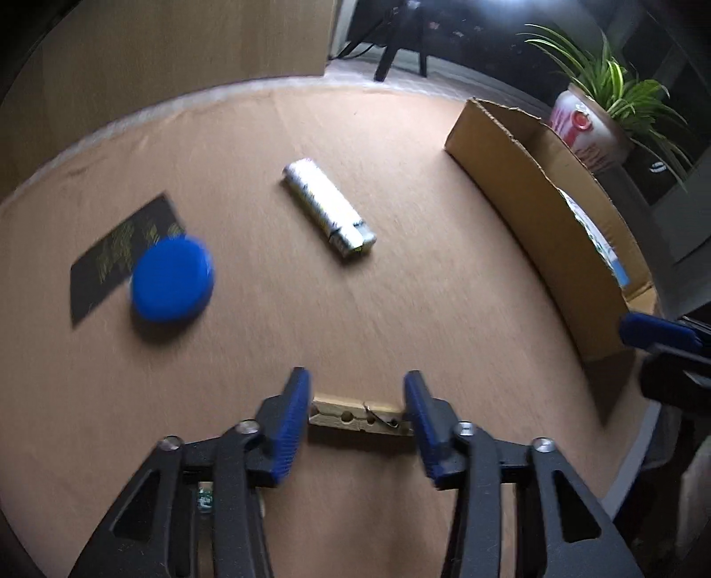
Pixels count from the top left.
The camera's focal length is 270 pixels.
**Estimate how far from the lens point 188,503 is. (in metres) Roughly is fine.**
0.05m.

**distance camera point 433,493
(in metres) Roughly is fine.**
0.12m.

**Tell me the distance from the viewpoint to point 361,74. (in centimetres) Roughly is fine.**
31cm.

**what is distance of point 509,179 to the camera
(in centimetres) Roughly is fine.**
19cm.

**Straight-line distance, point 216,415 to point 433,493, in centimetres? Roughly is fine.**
12cm.

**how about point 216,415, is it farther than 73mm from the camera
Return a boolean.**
True

